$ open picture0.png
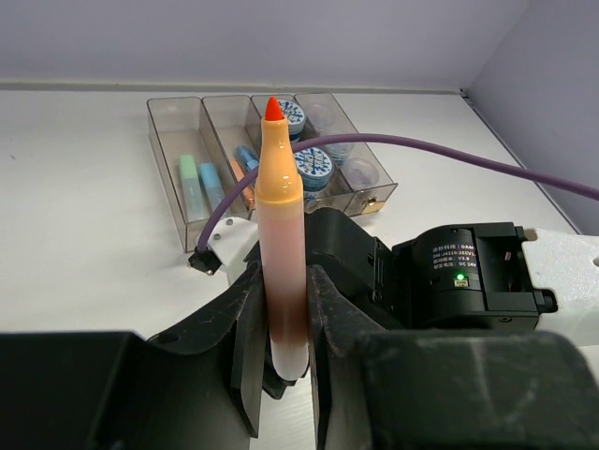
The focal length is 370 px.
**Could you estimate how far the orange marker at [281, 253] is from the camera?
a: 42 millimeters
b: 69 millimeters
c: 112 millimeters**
c

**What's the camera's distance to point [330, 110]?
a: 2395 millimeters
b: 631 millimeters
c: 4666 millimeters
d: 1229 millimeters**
b

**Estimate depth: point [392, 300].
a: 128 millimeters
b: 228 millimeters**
b

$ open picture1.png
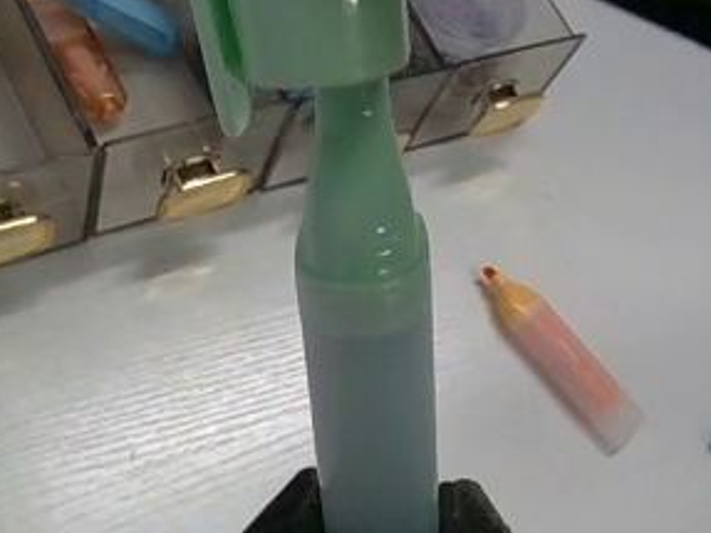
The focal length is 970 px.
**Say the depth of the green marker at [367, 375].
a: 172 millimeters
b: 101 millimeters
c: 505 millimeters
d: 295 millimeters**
b

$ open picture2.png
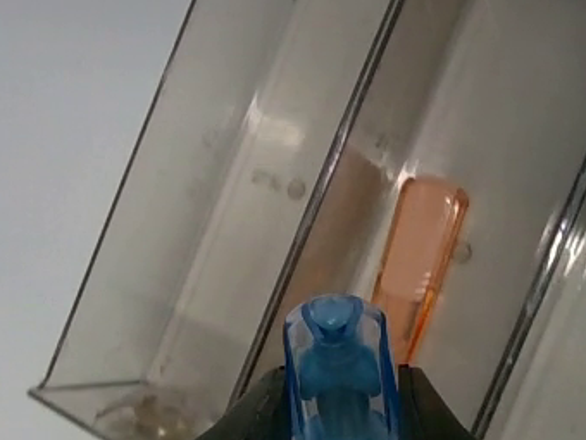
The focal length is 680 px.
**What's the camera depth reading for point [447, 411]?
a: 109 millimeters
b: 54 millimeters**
a

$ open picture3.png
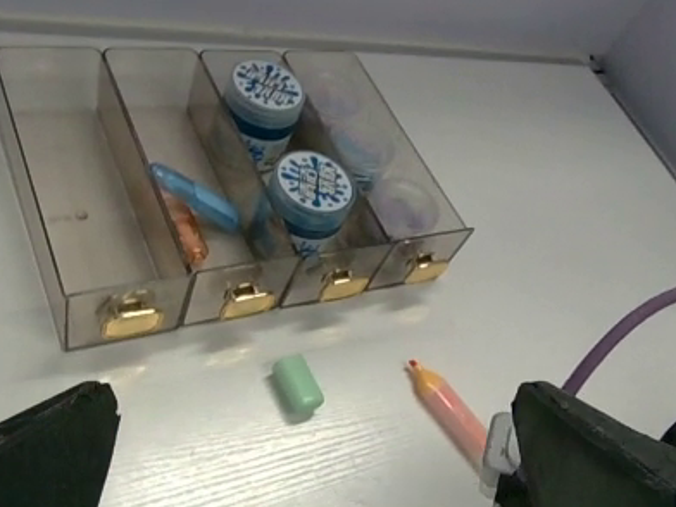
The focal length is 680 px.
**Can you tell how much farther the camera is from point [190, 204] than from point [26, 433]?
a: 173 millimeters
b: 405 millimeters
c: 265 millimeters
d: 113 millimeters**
b

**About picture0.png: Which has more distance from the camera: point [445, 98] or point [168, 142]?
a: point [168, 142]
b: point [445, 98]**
b

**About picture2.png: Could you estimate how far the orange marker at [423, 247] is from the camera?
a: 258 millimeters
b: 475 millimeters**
a

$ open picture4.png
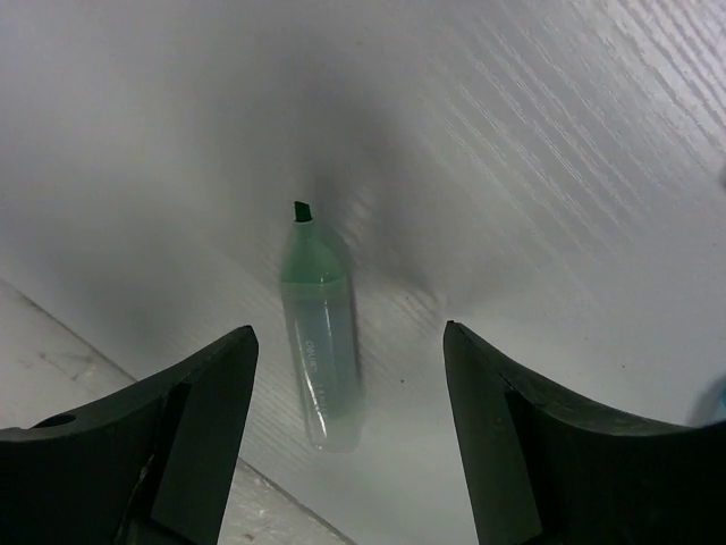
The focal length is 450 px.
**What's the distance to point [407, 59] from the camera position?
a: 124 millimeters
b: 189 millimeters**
a

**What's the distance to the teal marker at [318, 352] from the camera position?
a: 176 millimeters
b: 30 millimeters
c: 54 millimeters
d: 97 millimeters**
a

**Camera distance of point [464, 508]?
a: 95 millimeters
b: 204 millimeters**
b

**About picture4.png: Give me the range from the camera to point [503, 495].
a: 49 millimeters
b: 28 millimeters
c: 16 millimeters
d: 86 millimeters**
d

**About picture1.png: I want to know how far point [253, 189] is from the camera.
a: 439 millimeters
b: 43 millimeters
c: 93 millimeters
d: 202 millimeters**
a

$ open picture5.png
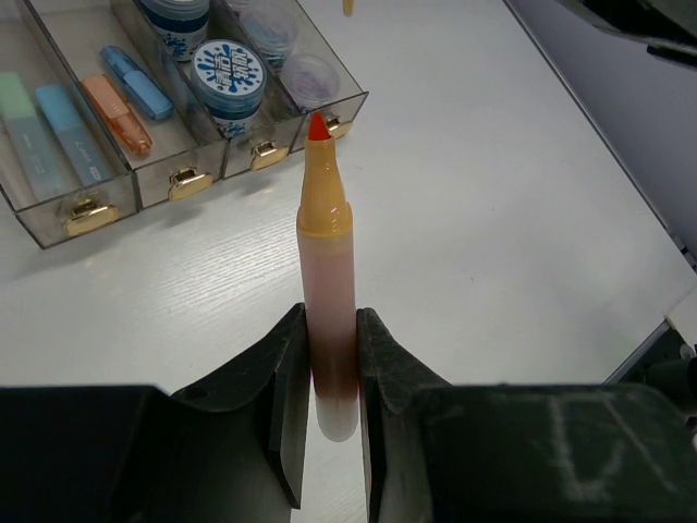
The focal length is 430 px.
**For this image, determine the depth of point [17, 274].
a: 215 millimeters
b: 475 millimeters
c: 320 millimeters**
c

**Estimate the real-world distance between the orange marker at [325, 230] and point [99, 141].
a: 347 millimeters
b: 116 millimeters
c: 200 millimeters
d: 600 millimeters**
a

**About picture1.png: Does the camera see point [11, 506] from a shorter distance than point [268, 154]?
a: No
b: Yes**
b

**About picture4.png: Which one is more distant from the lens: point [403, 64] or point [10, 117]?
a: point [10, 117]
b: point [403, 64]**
a

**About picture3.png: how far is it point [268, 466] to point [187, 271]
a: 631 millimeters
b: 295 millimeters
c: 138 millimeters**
c

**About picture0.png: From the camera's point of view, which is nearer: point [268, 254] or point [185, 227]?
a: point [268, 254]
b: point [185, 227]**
a

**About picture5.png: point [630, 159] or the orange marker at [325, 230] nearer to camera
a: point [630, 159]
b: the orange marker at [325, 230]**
b

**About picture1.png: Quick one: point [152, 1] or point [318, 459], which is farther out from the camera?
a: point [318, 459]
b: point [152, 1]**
b

